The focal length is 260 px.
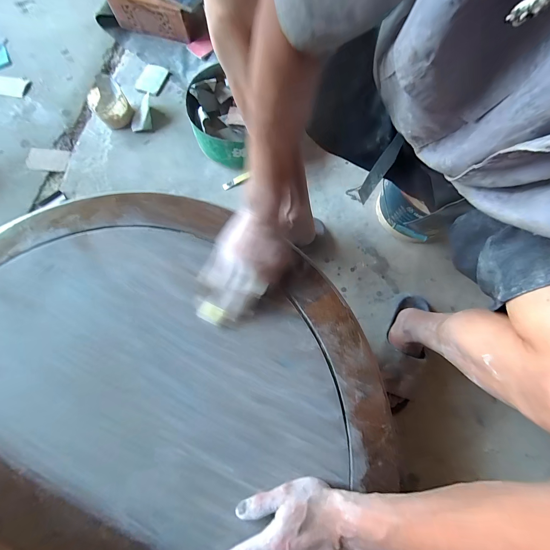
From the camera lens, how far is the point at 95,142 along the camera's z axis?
2.446 feet

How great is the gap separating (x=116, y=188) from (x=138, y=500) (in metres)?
0.682

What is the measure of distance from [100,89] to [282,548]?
1.044 metres

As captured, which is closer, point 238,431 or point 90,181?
point 238,431

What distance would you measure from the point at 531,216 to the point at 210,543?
0.478 meters

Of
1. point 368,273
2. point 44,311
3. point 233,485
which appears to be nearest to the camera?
point 233,485

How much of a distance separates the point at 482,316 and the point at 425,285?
1.111 feet

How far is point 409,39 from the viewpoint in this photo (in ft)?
0.567

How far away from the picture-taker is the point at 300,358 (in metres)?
0.376

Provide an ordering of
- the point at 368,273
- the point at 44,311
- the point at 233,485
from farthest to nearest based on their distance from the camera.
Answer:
the point at 368,273, the point at 44,311, the point at 233,485

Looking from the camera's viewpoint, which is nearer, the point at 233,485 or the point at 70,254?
the point at 233,485

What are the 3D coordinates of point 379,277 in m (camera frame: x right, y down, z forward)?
(0.259, 0.007, 0.647)

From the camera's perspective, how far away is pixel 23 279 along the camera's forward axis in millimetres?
398

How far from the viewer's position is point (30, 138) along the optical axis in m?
0.739

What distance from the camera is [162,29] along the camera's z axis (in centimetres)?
81.1

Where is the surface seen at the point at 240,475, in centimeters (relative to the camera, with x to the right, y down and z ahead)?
(-4.5, 26.3, 34.1)

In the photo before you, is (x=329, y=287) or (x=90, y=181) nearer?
(x=329, y=287)

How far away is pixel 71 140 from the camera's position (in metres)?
0.761

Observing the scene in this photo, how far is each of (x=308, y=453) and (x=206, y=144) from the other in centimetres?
69.8

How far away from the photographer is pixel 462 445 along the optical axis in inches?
21.43

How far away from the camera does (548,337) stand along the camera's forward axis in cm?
20.8

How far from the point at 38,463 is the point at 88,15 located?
124.5cm

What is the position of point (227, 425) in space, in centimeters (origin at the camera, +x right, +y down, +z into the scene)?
(-6.6, 20.7, 35.6)
